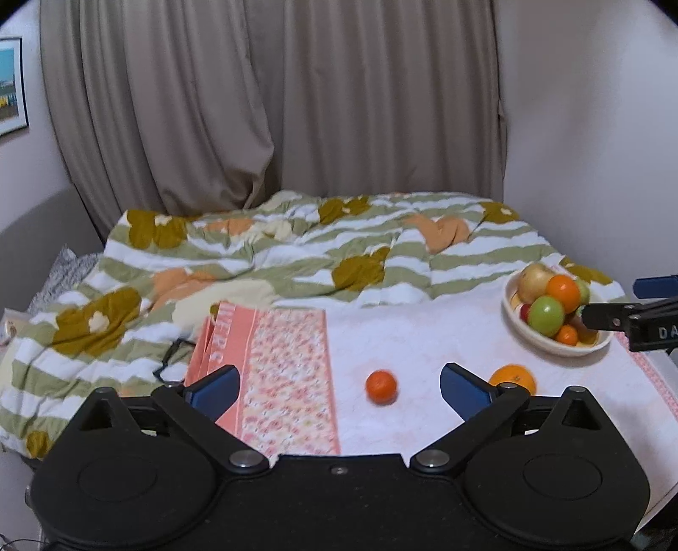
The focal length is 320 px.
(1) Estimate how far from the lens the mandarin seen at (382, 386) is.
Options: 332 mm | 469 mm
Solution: 332 mm
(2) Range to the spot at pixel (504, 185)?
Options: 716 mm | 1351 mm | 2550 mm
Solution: 1351 mm
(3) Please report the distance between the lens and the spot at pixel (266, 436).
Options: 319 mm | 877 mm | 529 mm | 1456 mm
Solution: 319 mm
